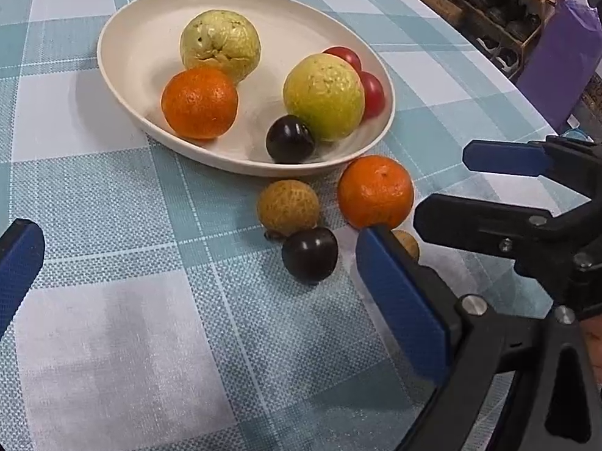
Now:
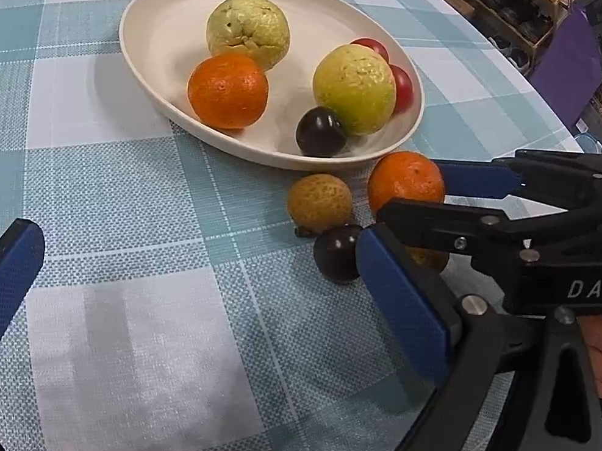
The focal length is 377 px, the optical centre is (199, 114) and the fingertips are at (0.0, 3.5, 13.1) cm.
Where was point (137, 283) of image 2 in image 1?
[115, 284]
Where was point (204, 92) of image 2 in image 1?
[176, 105]
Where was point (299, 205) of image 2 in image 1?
[267, 210]
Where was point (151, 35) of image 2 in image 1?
[129, 50]
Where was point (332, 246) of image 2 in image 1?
[300, 248]
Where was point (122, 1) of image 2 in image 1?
[104, 18]
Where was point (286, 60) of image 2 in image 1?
[259, 71]
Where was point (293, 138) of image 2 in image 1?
[264, 146]
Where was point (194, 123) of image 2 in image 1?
[165, 135]
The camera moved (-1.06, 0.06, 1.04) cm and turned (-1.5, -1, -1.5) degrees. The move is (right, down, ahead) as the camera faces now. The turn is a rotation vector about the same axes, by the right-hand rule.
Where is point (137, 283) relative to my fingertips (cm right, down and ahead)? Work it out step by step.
Same point in image 1: (115, 284)
Lens distortion: too large to triangulate
Depth by eye ≈ 13.8 cm
Right of the camera ≈ -2.5 cm
Down from the camera ≈ 6.8 cm
From the fingertips = (right, down, depth) − fingertips = (-2.5, 6.8, 13.8) − (0.0, 3.5, 13.1) = (-2.5, 3.3, 0.7) cm
Is that point where the fingertips would close? no
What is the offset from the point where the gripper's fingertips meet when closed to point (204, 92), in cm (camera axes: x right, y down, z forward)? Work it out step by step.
Same point in image 1: (176, 105)
Lens distortion: small
Corrected for the turn = (176, 105) rotated by (1.5, 1, 1.5) degrees = (183, 95)
Shift in x = 183 − 204 = -21 px
Pixels from centre = 183 − 199 = -16 px
Depth = (focal length × move right − pixels from centre × move ahead) ÷ shift = (377 × (-1.06) − (-16) × 1.04) ÷ (-21) = (-399.62 − (-16.64)) ÷ (-21) = -382.98 ÷ (-21) = 18.2 cm
Right of the camera = (x − centre x) × depth ÷ focal length = (204 − 199) × 18.2 ÷ 377 = 0.2 cm
Down from the camera = (y − centre y) × depth ÷ focal length = (92 − 114) × 18.2 ÷ 377 = -1.1 cm
From the fingertips = (right, down, depth) − fingertips = (0.2, -1.1, 18.2) − (0.0, 3.5, 13.1) = (0.2, -4.6, 5.1) cm
Is that point where the fingertips would close? no
